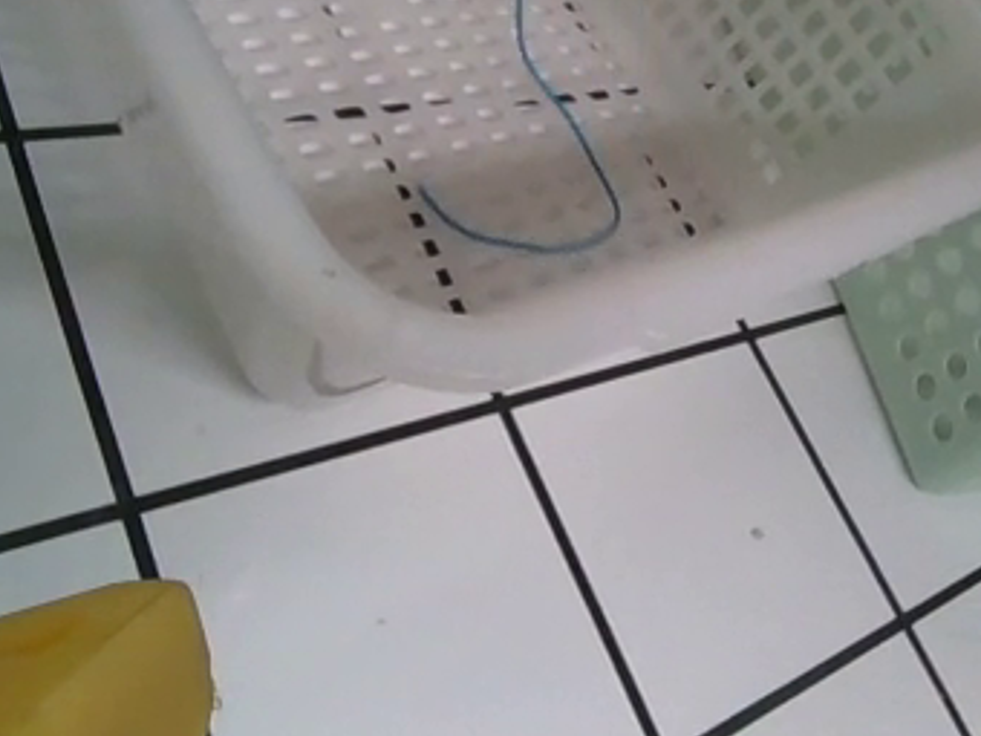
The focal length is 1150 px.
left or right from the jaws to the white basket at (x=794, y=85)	Right.
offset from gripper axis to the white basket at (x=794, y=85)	5 cm to the right, 6 cm down.
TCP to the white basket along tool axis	30 cm.
